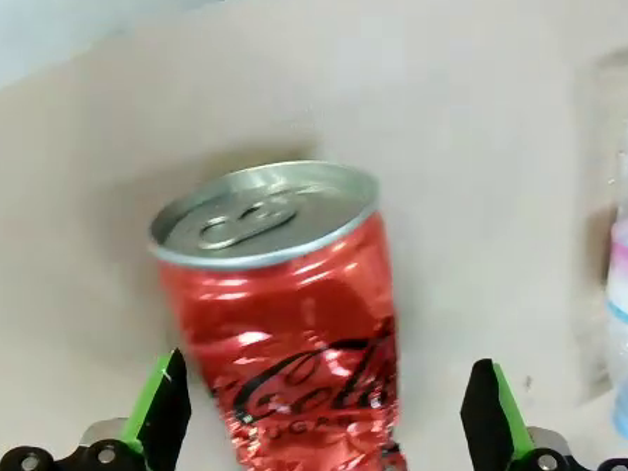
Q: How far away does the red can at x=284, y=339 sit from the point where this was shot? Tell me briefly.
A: Approximately 11.6 cm.
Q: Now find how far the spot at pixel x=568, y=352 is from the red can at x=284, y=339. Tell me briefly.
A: roughly 15.7 cm
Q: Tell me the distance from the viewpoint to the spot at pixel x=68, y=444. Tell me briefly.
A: About 15.9 cm.
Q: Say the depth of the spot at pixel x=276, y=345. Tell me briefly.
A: It's 11.6 cm away.
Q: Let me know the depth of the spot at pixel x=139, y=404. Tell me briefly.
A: Roughly 11.7 cm from the viewpoint.
